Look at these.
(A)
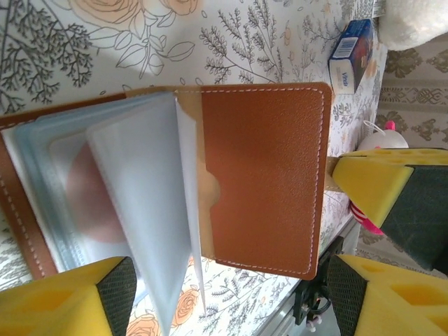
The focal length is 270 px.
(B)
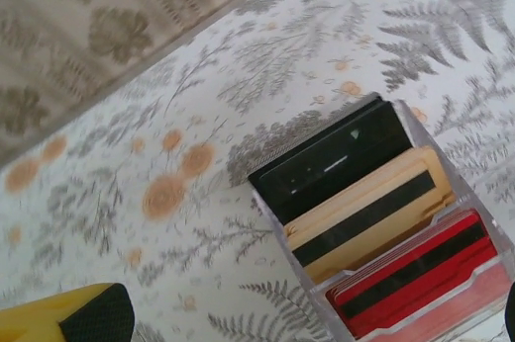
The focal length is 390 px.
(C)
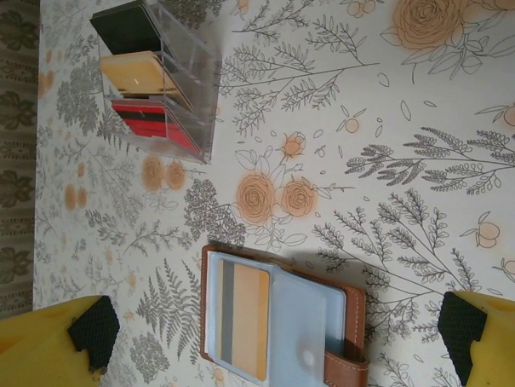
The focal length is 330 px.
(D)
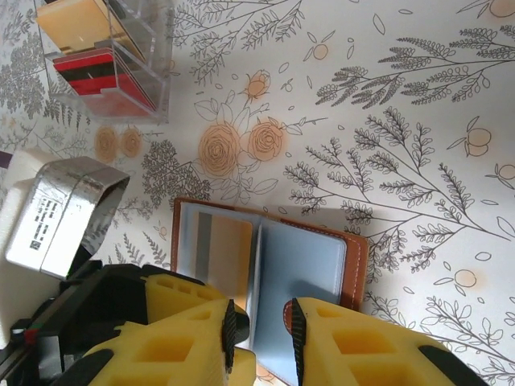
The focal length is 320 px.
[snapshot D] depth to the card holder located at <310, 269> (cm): 18
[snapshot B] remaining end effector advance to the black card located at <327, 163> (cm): 12
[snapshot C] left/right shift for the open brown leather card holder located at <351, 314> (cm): 5 to the right
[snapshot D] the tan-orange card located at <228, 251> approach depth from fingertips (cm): 11
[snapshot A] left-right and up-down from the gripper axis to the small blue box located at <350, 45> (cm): 14 to the right / 6 up
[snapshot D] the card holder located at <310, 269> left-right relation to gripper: right
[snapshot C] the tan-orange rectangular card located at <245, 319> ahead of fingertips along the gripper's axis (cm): 12
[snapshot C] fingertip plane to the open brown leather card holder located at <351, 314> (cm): 8
